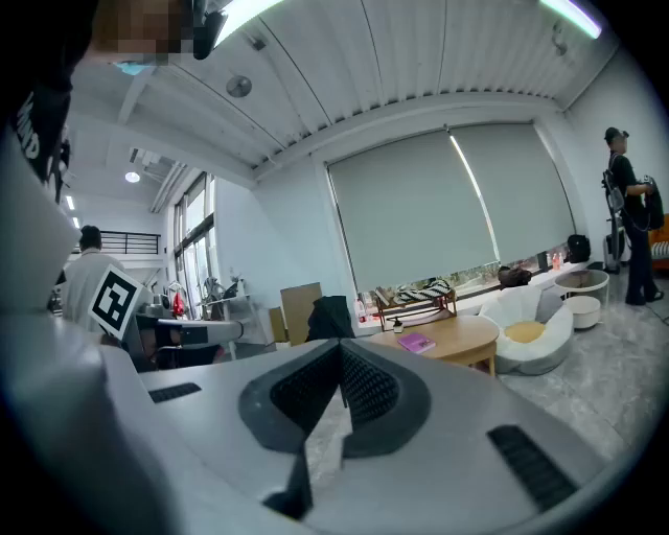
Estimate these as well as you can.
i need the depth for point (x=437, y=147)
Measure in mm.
1541 millimeters, roughly.
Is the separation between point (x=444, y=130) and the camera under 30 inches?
No
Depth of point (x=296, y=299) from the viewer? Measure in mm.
It's 1939 millimeters away.
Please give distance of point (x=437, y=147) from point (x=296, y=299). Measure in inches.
They're about 103.7 inches apart.
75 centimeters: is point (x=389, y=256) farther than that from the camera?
Yes
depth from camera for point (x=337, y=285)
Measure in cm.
179.3 centimeters, roughly.
